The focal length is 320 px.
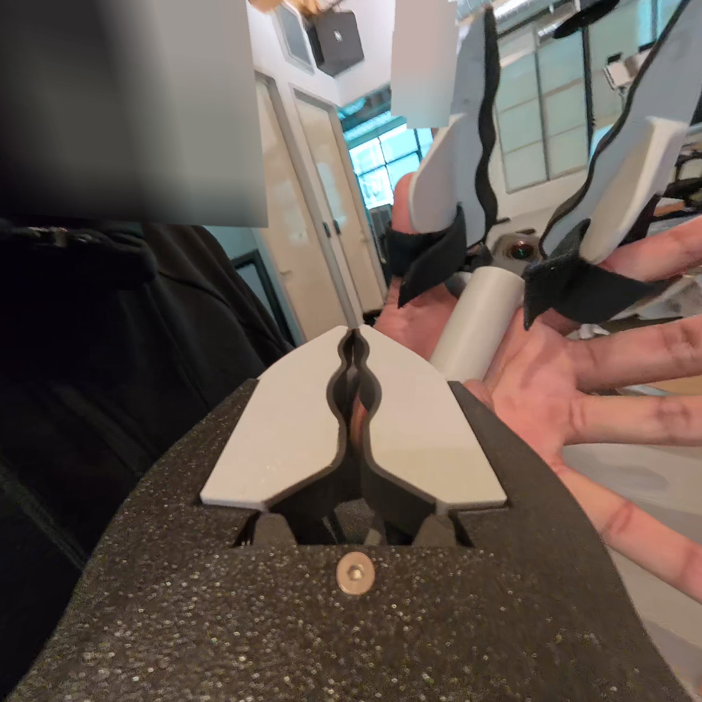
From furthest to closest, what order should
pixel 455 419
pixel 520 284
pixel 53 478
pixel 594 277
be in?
1. pixel 53 478
2. pixel 520 284
3. pixel 594 277
4. pixel 455 419

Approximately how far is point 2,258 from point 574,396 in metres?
0.275

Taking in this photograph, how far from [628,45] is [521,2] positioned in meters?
2.149

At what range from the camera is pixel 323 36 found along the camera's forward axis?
331.5 centimetres

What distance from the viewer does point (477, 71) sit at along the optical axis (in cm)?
12.0

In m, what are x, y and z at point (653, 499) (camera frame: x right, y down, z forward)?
(0.179, 0.087, 0.186)

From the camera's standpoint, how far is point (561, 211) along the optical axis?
140 millimetres

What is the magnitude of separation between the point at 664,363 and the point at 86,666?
191 millimetres

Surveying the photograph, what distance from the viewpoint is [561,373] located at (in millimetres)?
154

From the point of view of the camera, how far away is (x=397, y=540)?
0.203 metres

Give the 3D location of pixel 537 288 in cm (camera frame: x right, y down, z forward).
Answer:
(7.0, -2.4, 11.9)

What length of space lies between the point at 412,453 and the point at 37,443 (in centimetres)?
19.6

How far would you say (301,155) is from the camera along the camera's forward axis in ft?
9.615

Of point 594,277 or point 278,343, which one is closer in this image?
point 594,277

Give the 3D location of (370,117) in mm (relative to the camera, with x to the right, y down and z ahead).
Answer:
(280, -3309, 4538)

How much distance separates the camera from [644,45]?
3.772 meters

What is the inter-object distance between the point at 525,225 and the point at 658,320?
8.943ft

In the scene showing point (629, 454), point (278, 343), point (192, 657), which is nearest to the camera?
point (192, 657)

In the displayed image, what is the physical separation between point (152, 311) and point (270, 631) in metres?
0.227

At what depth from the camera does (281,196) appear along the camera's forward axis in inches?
108.53

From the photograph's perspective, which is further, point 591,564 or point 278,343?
point 278,343

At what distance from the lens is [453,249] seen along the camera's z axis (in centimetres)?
15.3

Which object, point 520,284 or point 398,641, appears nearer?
point 398,641
